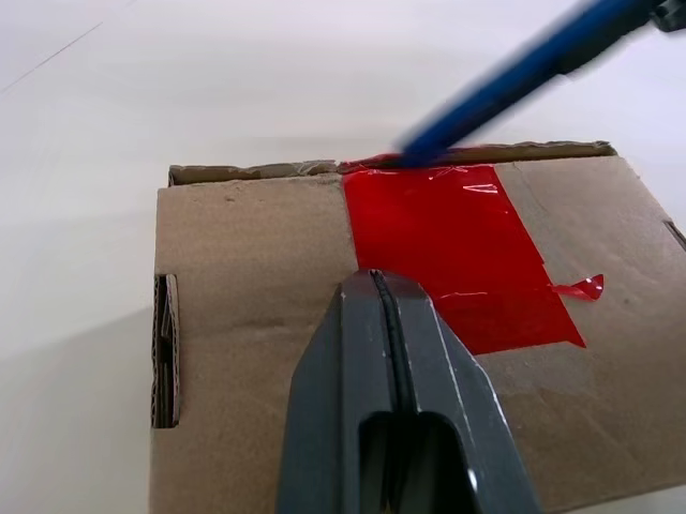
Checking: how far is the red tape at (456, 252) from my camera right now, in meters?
0.115 m.
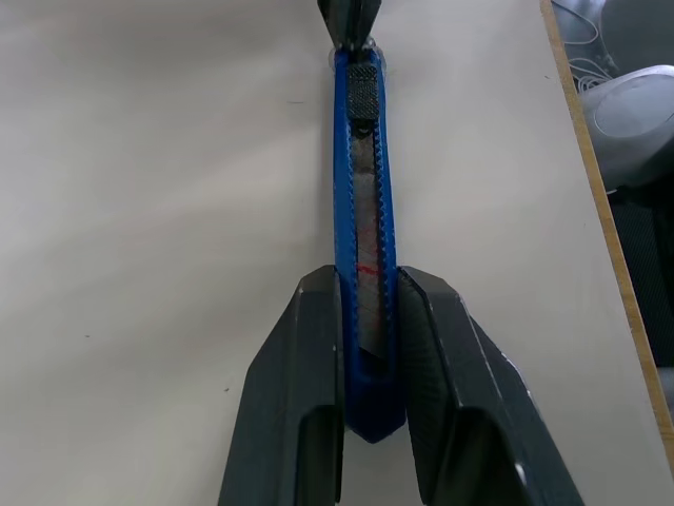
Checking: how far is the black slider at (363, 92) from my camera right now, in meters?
0.116 m.
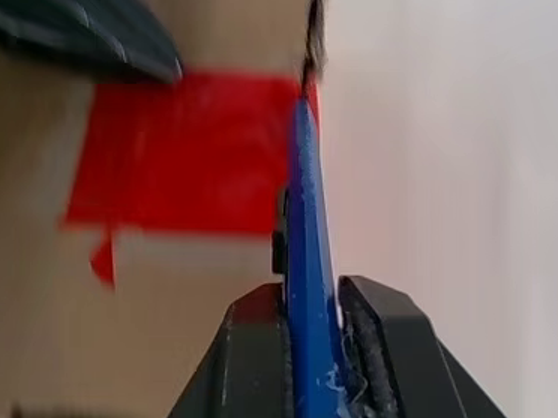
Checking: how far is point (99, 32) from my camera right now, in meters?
0.144 m.
